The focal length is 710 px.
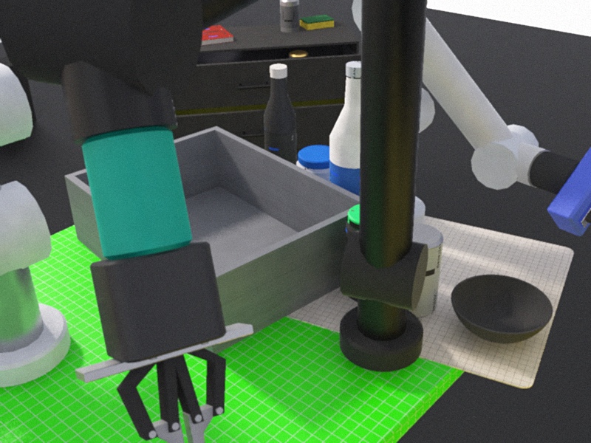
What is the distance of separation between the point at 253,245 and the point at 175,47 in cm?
75.7

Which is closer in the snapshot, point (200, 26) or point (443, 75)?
point (200, 26)

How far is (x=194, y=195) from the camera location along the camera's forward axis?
132.9 cm

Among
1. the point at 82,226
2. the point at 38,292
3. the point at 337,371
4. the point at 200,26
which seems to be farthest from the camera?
the point at 82,226

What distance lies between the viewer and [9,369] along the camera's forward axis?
34.96 inches

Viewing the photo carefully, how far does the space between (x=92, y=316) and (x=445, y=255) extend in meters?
0.554

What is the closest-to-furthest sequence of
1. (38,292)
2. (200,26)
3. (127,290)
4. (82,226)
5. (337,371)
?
(127,290), (200,26), (337,371), (38,292), (82,226)

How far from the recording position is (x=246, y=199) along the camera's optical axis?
4.273 feet

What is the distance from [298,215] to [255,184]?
116 mm

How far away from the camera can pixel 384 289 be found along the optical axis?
0.858 metres

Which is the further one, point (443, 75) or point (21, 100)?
point (443, 75)

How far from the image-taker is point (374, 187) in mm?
798

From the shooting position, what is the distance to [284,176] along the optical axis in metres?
1.184

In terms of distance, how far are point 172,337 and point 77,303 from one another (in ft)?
2.240

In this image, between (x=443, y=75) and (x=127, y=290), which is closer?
(x=127, y=290)

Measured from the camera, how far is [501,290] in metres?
1.020

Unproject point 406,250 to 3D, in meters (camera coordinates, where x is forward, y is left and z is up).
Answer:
(0.852, -0.133, -0.035)

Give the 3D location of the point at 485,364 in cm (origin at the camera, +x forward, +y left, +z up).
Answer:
(92.4, -24.7, -18.6)

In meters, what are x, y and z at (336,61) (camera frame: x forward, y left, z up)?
(2.324, -0.134, 0.522)

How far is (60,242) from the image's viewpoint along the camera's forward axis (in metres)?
1.204

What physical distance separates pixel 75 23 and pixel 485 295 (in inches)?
30.31

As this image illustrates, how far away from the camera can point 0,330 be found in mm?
891

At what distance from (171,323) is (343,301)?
0.642m
